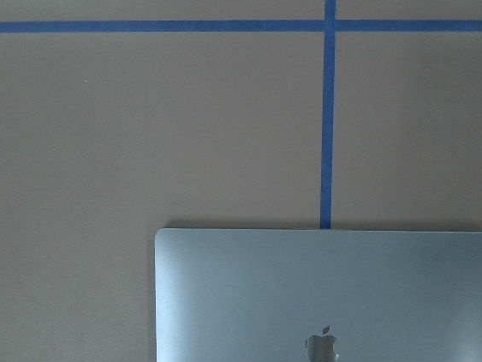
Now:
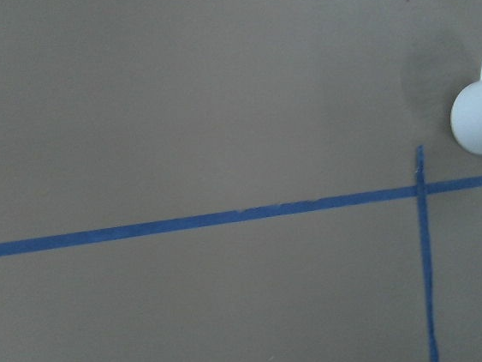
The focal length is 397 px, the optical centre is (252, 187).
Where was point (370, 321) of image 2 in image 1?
out of view
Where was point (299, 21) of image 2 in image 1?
out of view
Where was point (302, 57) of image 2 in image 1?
out of view
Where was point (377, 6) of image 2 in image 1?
out of view
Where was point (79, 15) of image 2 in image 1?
out of view
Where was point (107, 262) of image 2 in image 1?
[457, 52]
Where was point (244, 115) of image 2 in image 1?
out of view
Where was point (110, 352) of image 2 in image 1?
[444, 136]
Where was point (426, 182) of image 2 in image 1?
out of view
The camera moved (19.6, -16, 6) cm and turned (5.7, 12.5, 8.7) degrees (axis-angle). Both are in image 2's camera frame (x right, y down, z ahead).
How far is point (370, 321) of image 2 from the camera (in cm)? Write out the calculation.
Same point in image 1: out of view, so can't triangulate
Estimated depth ~ 36.0 cm
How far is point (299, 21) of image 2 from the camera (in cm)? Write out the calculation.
Same point in image 1: out of view, so can't triangulate
Estimated depth ~ 35.2 cm
